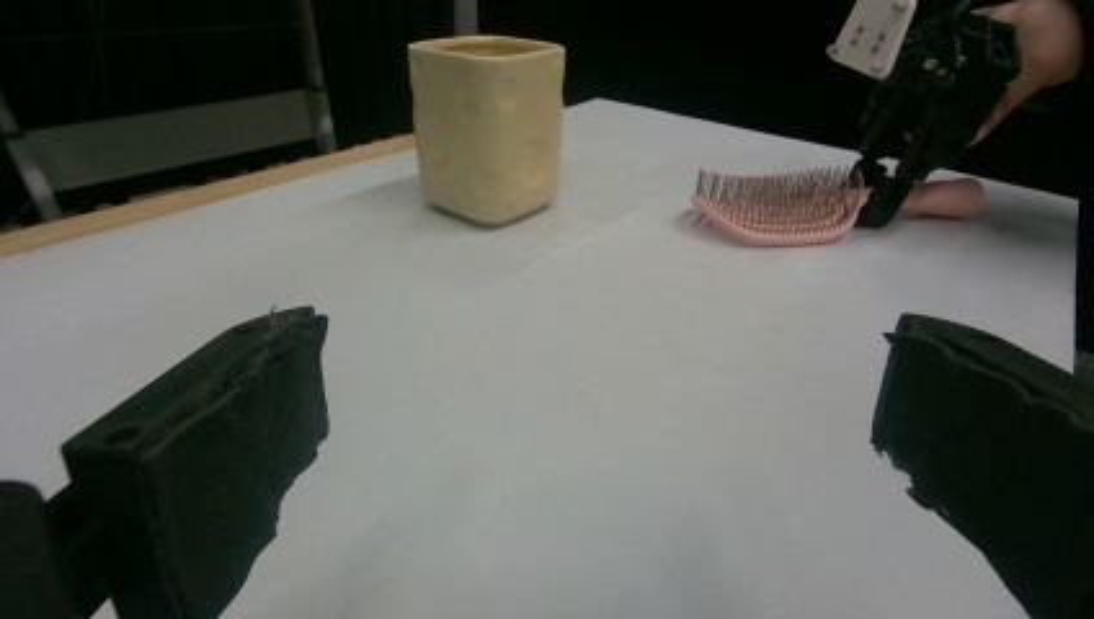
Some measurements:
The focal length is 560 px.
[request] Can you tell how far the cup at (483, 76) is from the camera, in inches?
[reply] 12.9 inches
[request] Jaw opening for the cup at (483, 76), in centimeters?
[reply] 9.7 centimeters
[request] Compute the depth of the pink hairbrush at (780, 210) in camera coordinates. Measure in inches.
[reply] 15.7 inches
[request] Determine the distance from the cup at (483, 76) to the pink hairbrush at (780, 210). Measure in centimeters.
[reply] 22.6 centimeters
